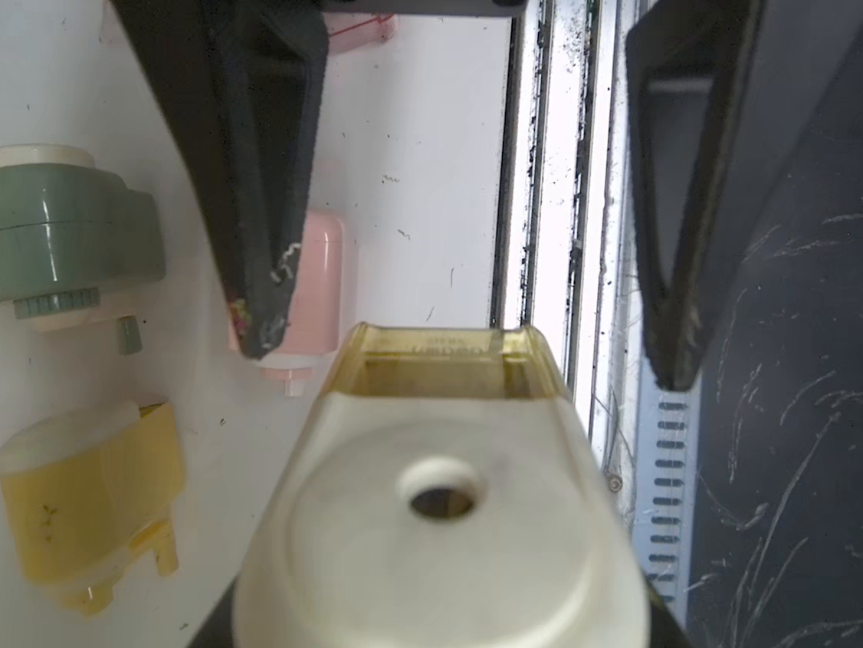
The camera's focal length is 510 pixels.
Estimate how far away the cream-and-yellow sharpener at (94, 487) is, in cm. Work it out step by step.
True size ~ 7.8 cm
Opposite edges: (78, 411), (116, 582)
Apparent size = sqrt((116 - 78)**2 + (582 - 411)**2) = 175 px
Distance = focal length * true size / apparent size = 510 * 7.8 / 175 = 22.7 cm
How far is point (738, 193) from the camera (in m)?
0.08
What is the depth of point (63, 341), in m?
0.31
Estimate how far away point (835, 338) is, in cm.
32.2
